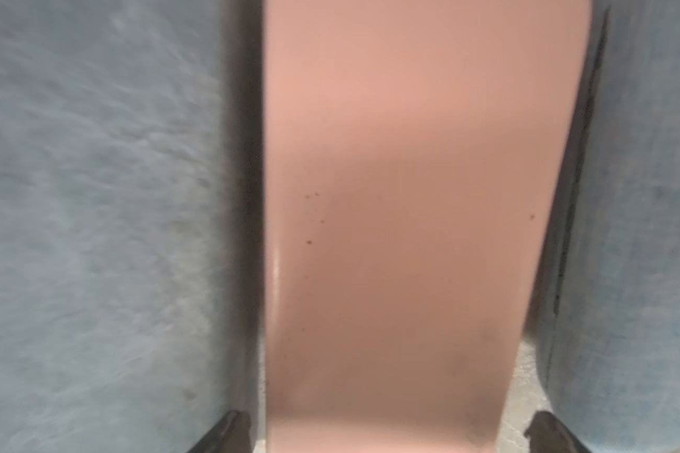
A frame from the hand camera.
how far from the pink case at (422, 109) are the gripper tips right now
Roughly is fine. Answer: Something like 8 centimetres.
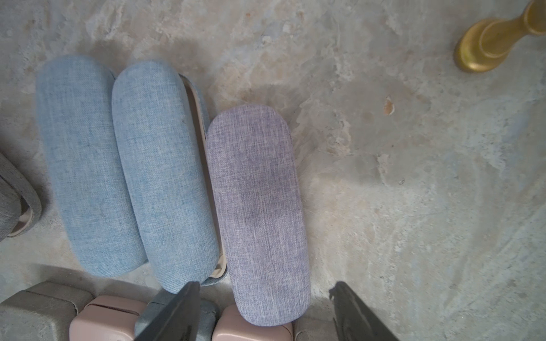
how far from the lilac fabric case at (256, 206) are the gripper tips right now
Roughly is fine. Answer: Something like 5 centimetres.
